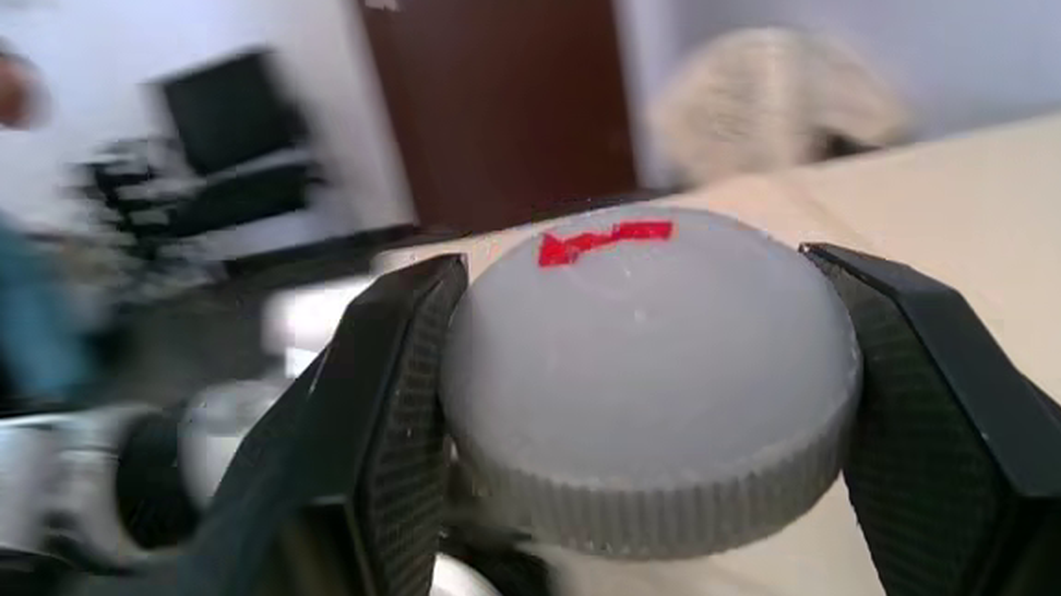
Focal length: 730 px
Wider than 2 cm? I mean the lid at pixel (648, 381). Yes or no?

Yes

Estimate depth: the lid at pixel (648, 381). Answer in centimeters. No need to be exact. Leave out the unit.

7

